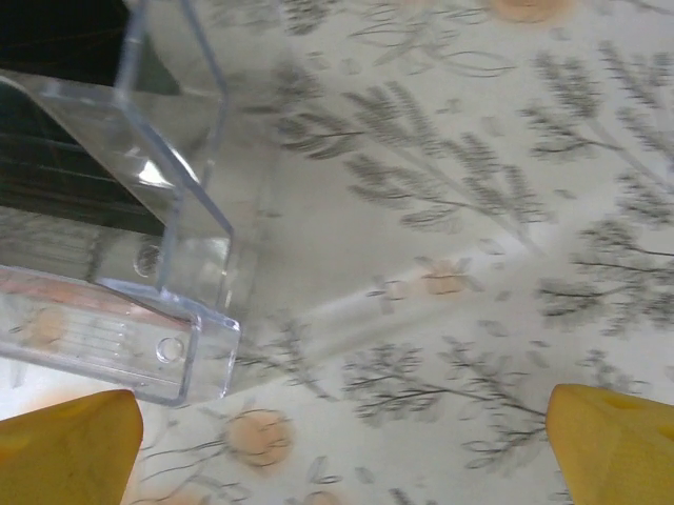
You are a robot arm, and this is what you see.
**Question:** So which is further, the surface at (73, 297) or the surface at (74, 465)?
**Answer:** the surface at (73, 297)

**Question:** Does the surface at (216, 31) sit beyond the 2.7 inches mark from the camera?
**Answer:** yes

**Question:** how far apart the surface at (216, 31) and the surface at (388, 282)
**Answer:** roughly 3.9 inches

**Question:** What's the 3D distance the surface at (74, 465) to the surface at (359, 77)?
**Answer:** roughly 4.8 inches

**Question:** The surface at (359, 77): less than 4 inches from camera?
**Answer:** no

